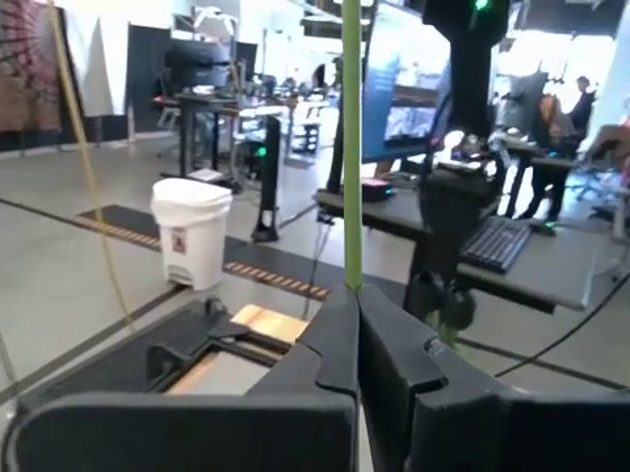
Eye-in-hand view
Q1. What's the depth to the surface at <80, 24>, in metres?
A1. 5.10 m.

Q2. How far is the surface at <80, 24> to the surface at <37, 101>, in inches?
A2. 43 in.

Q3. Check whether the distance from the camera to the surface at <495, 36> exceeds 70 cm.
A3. Nope.

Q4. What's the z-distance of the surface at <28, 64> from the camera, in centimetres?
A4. 468 cm.

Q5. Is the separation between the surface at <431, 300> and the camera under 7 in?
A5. Nope.

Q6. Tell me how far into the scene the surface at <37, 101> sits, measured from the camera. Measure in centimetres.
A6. 486 cm.

